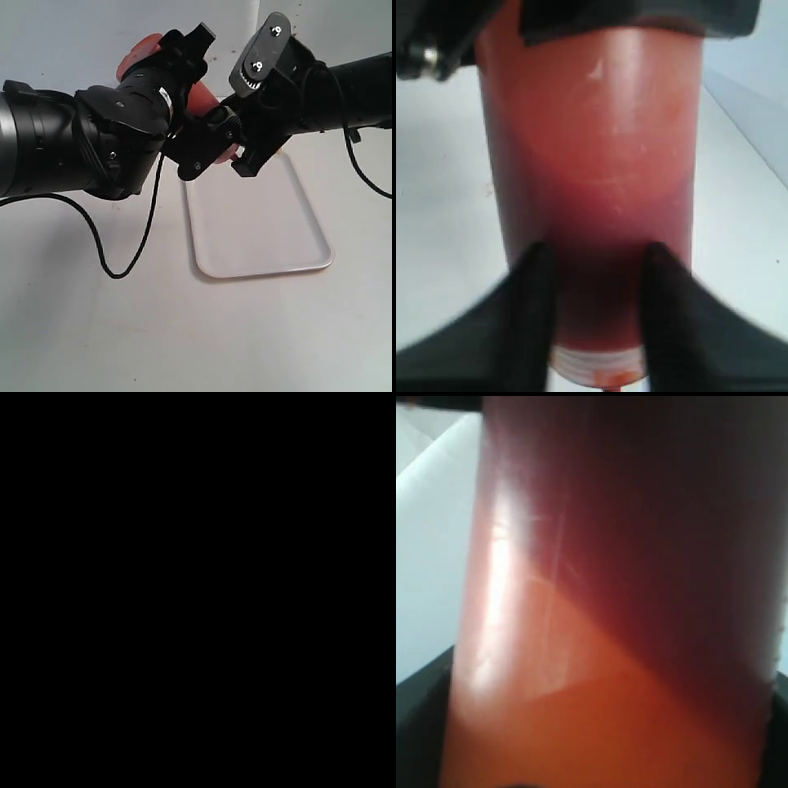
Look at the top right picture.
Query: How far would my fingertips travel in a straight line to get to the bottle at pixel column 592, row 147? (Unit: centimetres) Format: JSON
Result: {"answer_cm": 4.8}
